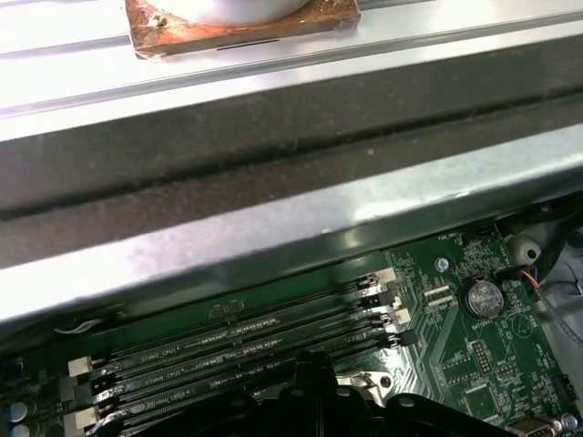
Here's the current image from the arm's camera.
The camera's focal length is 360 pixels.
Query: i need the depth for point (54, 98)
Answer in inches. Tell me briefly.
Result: I'd estimate 8.8 inches.
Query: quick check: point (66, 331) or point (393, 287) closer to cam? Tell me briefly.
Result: Point (66, 331) is nearer.
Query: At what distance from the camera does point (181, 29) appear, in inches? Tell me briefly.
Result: Close to 9.3 inches.
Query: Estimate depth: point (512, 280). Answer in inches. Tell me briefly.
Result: I'd estimate 7.9 inches.
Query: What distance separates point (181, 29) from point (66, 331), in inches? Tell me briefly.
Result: Just about 7.7 inches.
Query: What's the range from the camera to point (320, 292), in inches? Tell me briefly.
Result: Estimated at 7.3 inches.
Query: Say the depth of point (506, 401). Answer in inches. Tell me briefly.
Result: Somewhere near 7.2 inches.
